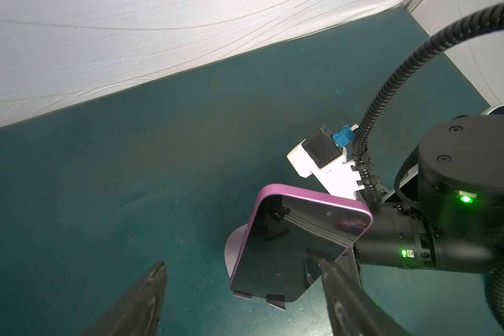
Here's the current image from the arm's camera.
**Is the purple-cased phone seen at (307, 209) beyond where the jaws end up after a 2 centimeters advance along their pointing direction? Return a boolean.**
true

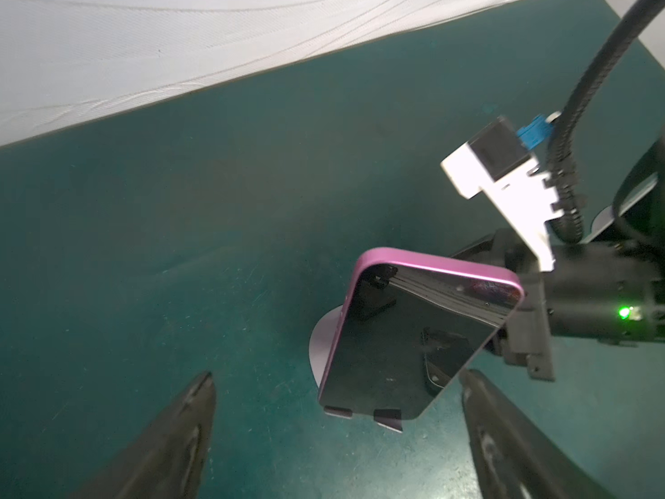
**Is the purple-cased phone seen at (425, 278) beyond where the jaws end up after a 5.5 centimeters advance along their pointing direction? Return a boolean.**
false

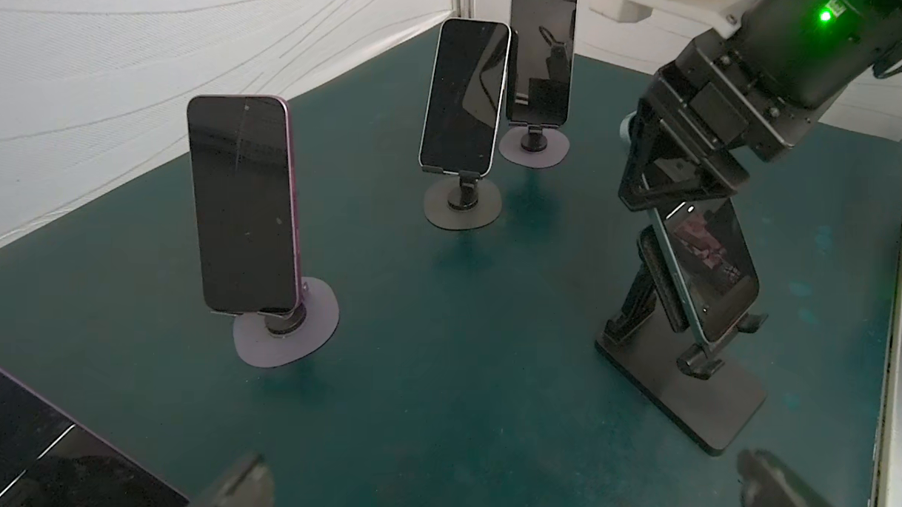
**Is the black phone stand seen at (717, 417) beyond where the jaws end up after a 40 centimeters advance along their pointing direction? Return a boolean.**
false

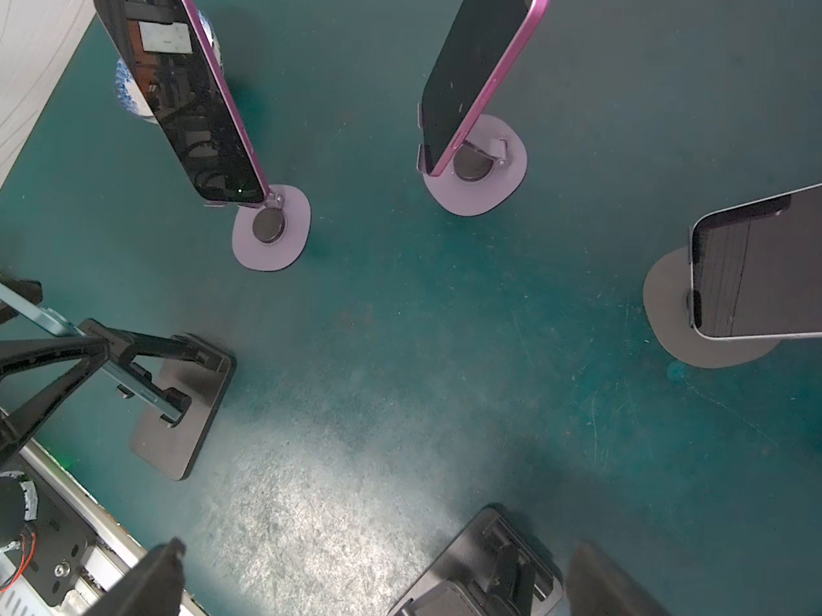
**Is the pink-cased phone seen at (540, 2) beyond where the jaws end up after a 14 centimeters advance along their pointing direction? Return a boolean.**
true

